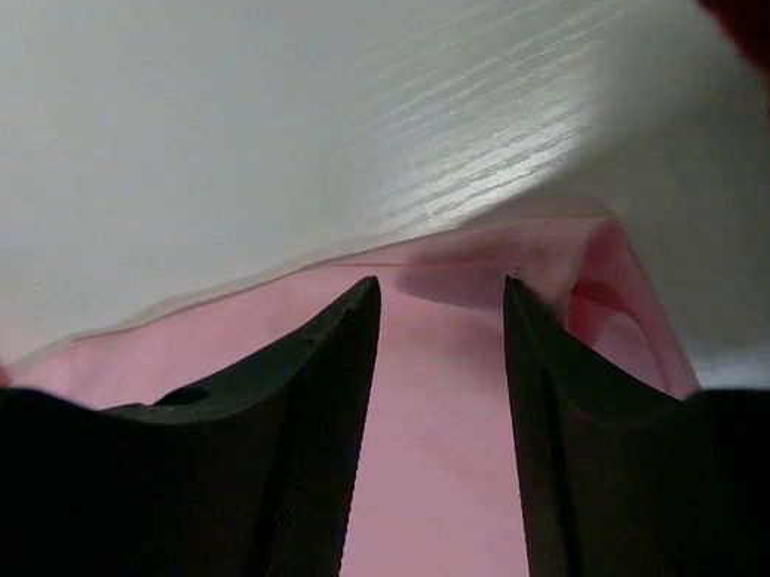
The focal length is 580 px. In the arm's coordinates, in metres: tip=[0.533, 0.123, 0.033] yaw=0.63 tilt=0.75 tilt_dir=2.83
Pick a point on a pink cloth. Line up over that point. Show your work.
Pink cloth: at (435, 513)
Where the gripper would land: (460, 277)
Gap right in the image ≈ -0.011 m
Gap up in the image ≈ -0.088 m
Image right, in the arm's axes = (cos(yaw), sin(yaw)) = (cos(0.63), sin(0.63)) = (0.808, 0.589)
Image up, in the arm's axes = (-sin(yaw), cos(yaw)) = (-0.589, 0.808)
Move = gap right × image right + gap up × image up = -0.011 × (0.808, 0.589) + (-0.088) × (-0.589, 0.808) = (0.043, -0.078) m
Target = tip + move = (0.533, 0.123) + (0.043, -0.078) = (0.576, 0.045) m
Distance to move = √(0.043² + (-0.078)²) = 0.089 m
Already lined up (within 0.02 m)? 0.089 ≥ 0.02, so no
